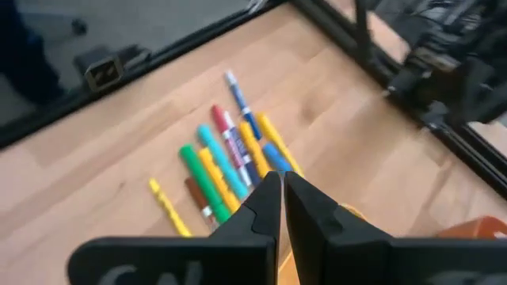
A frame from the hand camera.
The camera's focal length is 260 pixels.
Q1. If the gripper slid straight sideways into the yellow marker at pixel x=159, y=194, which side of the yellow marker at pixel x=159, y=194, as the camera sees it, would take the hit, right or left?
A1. right

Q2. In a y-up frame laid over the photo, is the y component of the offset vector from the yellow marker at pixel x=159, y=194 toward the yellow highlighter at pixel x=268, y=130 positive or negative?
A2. positive

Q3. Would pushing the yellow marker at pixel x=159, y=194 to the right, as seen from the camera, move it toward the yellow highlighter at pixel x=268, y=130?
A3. yes

